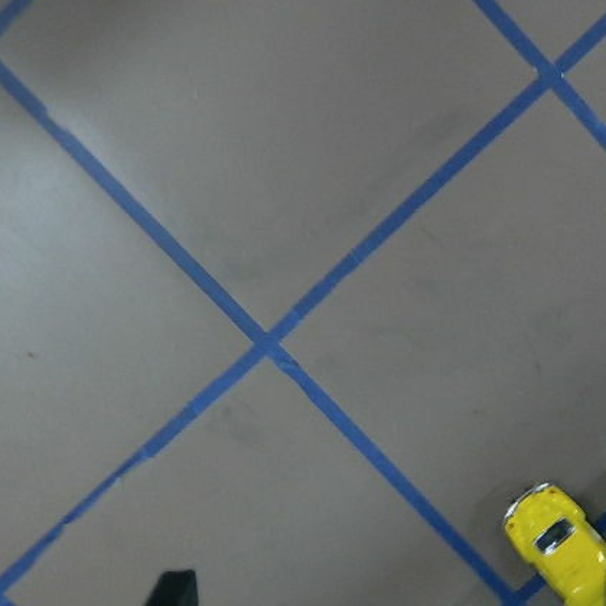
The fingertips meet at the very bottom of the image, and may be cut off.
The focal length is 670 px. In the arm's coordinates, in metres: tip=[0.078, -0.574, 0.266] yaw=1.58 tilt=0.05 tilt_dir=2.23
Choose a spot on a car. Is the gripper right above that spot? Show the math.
Car: at (549, 528)
Going straight down, the gripper lands at: (351, 406)
Gap right in the image ~ 0.119 m
Gap up in the image ~ -0.074 m
Image right, in the arm's axes = (cos(yaw), sin(yaw)) = (cos(1.58), sin(1.58)) = (-0.009, 1.000)
Image up, in the arm's axes = (-sin(yaw), cos(yaw)) = (-1.000, -0.009)
Move = gap right * image right + gap up * image up = 0.119 * (-0.009, 1.000) + (-0.074) * (-1.000, -0.009) = (0.073, 0.120) m
Target = tip + move = (0.078, -0.574) + (0.073, 0.120) = (0.151, -0.454) m
Distance to move = sqrt(0.073**2 + 0.120**2) = 0.140 m
Lined up (within 0.02 m)? 0.140 >= 0.02, so no
